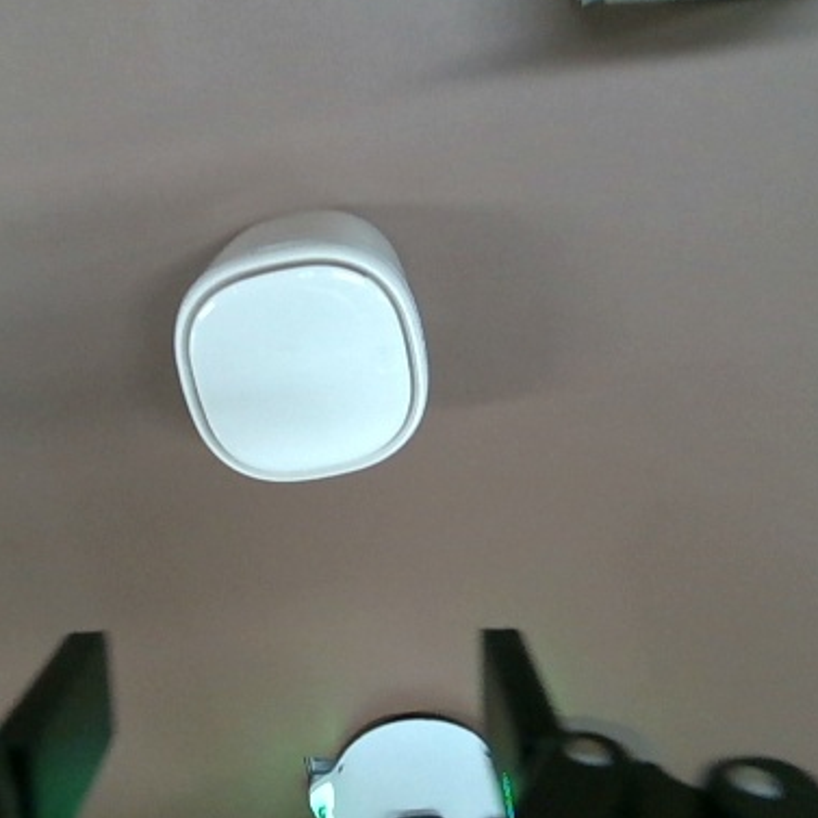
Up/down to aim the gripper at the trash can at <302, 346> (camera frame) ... up
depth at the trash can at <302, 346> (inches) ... 17.6
